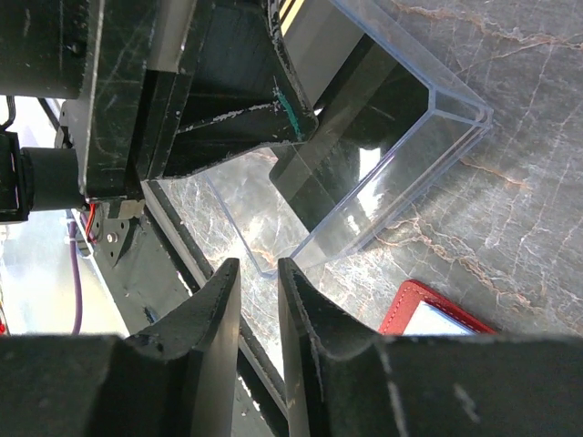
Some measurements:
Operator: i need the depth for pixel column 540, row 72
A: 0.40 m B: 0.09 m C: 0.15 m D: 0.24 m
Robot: C: 0.15 m
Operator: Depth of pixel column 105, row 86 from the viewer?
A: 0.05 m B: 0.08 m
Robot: B: 0.08 m
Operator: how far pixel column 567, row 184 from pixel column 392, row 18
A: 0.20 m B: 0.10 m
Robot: B: 0.10 m
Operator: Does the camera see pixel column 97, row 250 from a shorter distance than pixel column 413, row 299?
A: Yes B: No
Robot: B: No
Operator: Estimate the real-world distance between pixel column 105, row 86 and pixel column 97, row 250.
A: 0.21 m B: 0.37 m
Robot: B: 0.37 m
